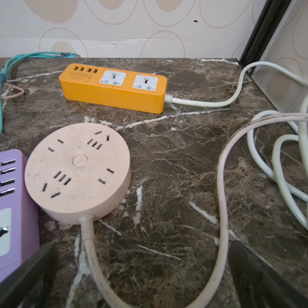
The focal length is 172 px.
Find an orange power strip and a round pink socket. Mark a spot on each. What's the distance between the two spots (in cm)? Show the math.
Orange power strip: at (113, 86), depth ≈ 24.8 cm
Round pink socket: at (77, 171), depth ≈ 16.8 cm
Difference across the image ≈ 10.7 cm
Depth difference = 24.8 - 16.8 = 8.0 cm
Total distance = sqrt(difference across the image^2 + depth difference^2) = sqrt(10.7^2 + 8.0^2) = 13.4 cm
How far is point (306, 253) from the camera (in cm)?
15.6
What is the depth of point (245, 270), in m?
0.078
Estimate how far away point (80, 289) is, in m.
0.136
